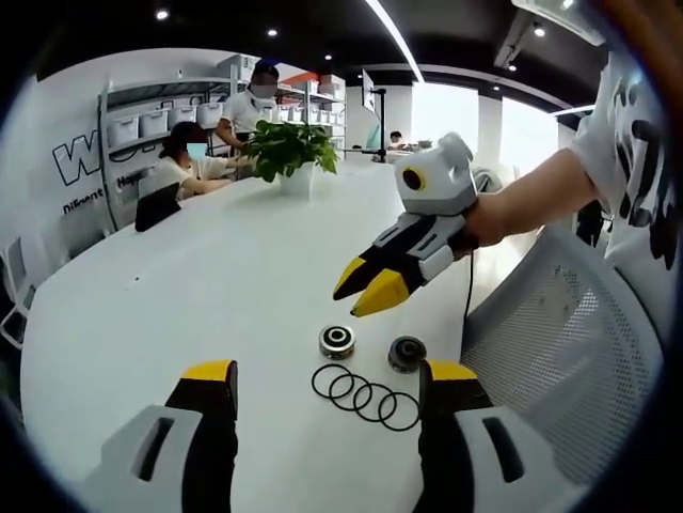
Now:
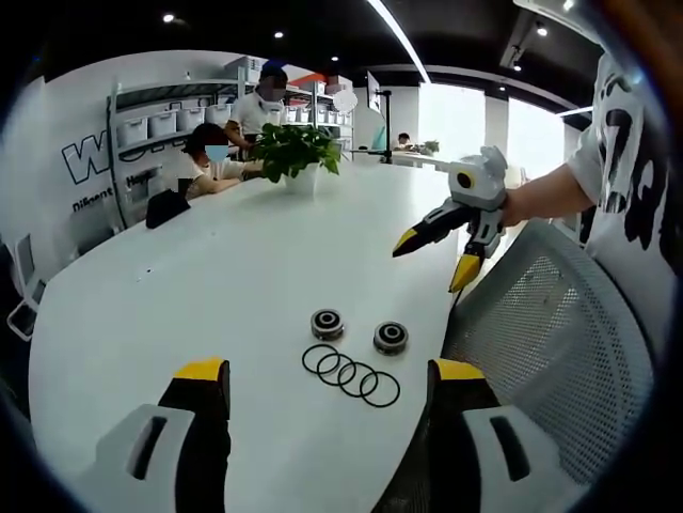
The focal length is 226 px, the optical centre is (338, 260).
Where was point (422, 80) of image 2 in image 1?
[415, 79]
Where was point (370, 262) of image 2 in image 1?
hidden
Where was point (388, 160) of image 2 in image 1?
[382, 159]
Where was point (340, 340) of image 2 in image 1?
[352, 358]
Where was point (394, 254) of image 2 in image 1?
moved
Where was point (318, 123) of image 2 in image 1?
[311, 122]
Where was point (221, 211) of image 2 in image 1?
[213, 212]
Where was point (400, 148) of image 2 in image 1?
[393, 146]
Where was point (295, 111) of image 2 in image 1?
[287, 110]
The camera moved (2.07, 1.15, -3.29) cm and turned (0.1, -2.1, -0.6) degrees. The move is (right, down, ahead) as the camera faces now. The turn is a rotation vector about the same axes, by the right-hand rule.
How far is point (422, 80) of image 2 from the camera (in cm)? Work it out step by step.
Same point in image 1: (415, 79)
Lens distortion: too large to triangulate
Depth ~ 377.5 cm
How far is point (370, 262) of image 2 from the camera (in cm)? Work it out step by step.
Same point in image 1: hidden, so can't triangulate
Depth ~ 42.9 cm
